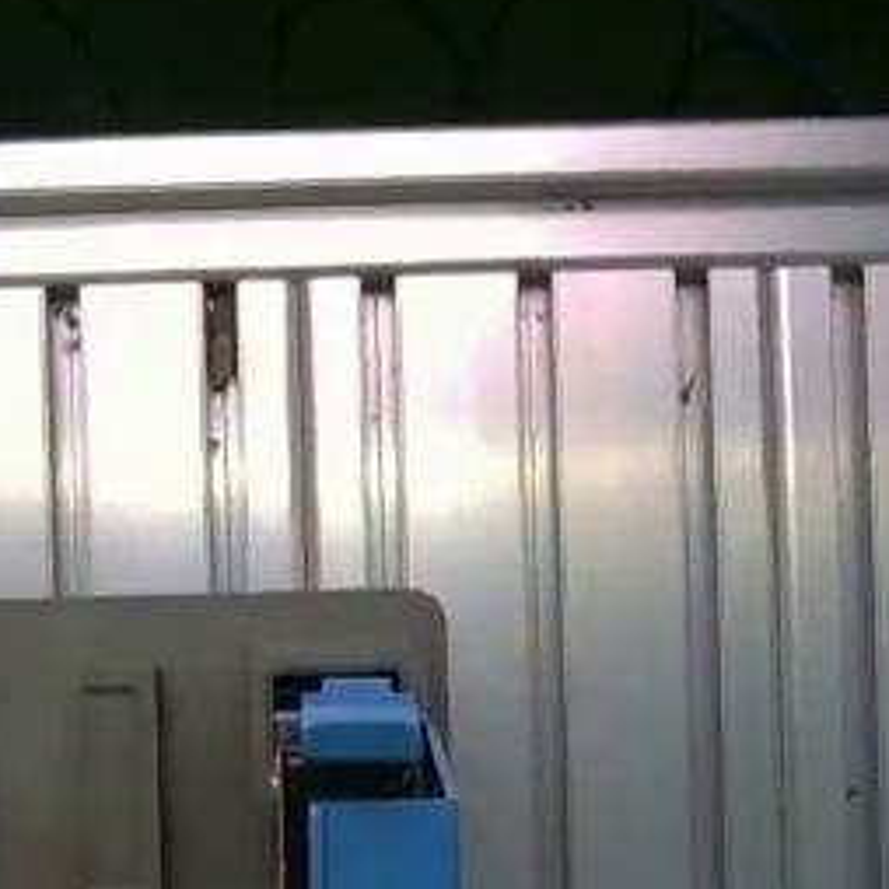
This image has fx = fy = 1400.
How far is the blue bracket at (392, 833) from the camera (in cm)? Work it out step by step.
True size: about 2.0 cm
Opposite edges: (309, 839), (455, 829)
Apparent size = sqrt((455 - 309)^2 + (839 - 829)^2) = 146 px
Distance = focal length * true size / apparent size = 1400 * 2.0 / 146 = 19.2 cm
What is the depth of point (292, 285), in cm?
35.4
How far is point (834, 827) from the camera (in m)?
0.354
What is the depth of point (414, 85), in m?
1.171
